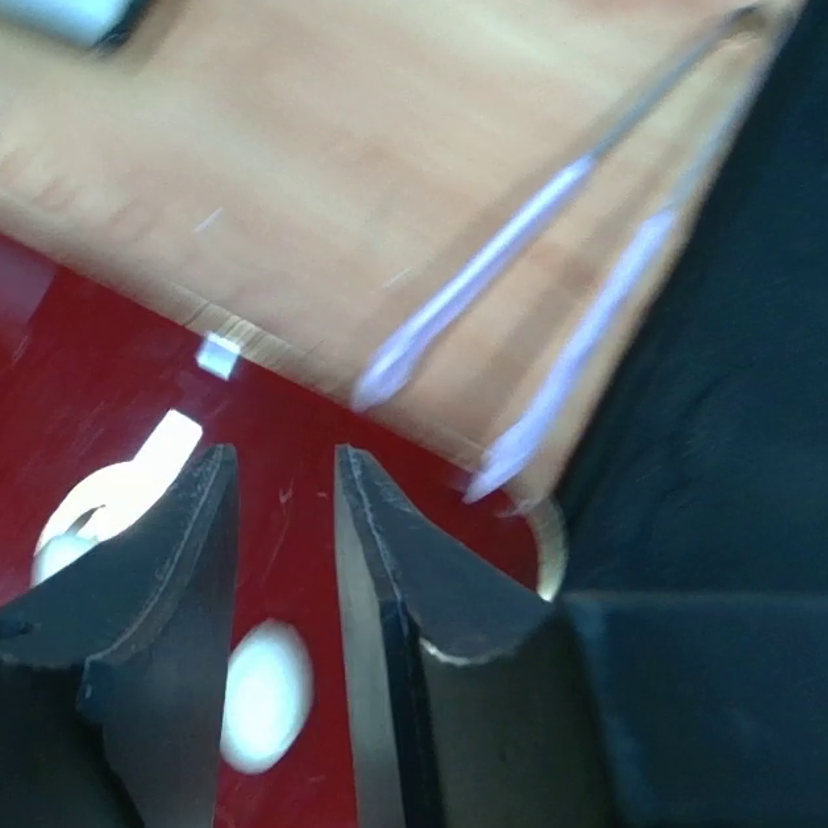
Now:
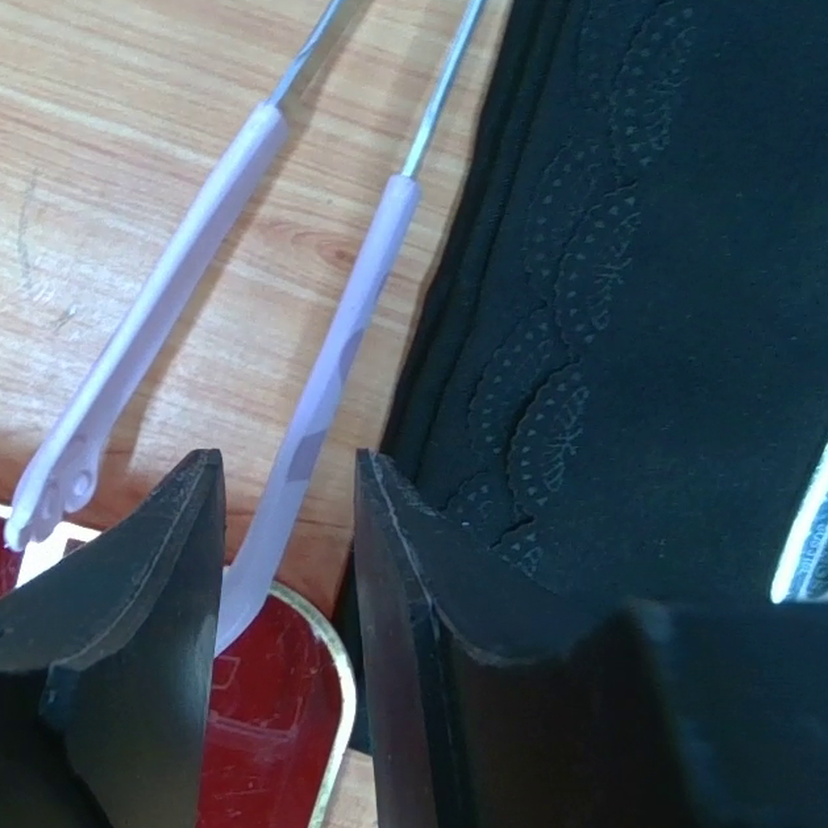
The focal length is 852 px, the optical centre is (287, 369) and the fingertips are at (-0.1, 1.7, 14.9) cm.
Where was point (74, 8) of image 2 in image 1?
[440, 100]
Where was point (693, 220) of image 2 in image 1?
[826, 297]
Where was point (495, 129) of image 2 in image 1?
[704, 220]
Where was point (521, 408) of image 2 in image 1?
[696, 400]
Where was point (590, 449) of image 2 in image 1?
[741, 437]
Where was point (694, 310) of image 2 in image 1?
[821, 356]
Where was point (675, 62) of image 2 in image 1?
[826, 198]
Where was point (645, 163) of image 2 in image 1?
[799, 255]
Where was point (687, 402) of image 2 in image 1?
[811, 418]
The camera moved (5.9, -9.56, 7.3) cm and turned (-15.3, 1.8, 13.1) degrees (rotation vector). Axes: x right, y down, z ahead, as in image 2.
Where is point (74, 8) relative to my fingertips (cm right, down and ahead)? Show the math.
Match in image 1: (440, 100)
Lens distortion: small
Corrected for the turn = (440, 100) rotated by (15.3, -1.8, -13.1) degrees = (330, -207)
Parallax in x = 330 − 74 = 256 px
Pixels from centre = 330 − 287 = 43 px
Depth = (focal length × move right − pixels from centre × move ahead) ÷ parallax = (852 × 5.9 − 43 × 7.3) ÷ 256 = (5026.8 − 313.9) ÷ 256 = 4712.9 ÷ 256 = 18.4 cm
Right of the camera = (x − centre x) × depth ÷ focal length = (74 − 287) × 18.4 ÷ 852 = -4.6 cm
Down from the camera = (y − centre y) × depth ÷ focal length = (8 − 369) × 18.4 ÷ 852 = -7.8 cm
From the fingertips = (right, down, depth) − fingertips = (-4.6, -7.8, 18.4) − (-0.1, 1.7, 14.9) = (-4.5, -9.5, 3.5) cm
Is that point where the fingertips would close? no
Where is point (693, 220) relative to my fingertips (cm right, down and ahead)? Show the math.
Match in image 1: (826, 297)
Lens distortion: small
Corrected for the turn = (826, 297) rotated by (15.3, -1.8, -13.1) degrees = (772, -67)
Parallax in y = -67 − 220 = -287 px
Pixels from centre = -67 − 369 = -436 px
Depth = (focal length × move down − pixels from centre × move ahead) ÷ parallax = (852 × (-9.56) − (-436) × 7.3) ÷ (-287) = (-8145.12 − (-3182.8)) ÷ (-287) = -4962.32 ÷ (-287) = 17.3 cm
Right of the camera = (x − centre x) × depth ÷ focal length = (693 − 287) × 17.3 ÷ 852 = 8.2 cm
Down from the camera = (y − centre y) × depth ÷ focal length = (220 − 369) × 17.3 ÷ 852 = -3.0 cm
From the fingertips = (right, down, depth) − fingertips = (8.2, -3.0, 17.3) − (-0.1, 1.7, 14.9) = (8.3, -4.7, 2.4) cm
Is that point where the fingertips would close? no
